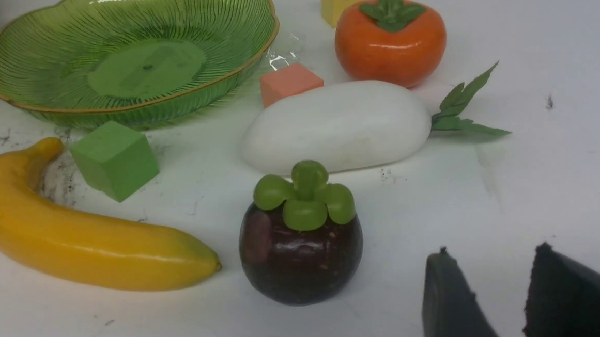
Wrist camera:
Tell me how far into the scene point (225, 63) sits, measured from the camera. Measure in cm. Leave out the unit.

43.0

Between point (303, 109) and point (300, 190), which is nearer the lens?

point (300, 190)

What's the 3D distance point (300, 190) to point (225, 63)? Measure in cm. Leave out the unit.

24.0

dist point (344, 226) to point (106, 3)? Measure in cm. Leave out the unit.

39.0

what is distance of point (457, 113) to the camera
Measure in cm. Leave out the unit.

33.0

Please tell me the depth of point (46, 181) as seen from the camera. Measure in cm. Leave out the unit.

33.4

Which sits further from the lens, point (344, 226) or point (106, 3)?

point (106, 3)

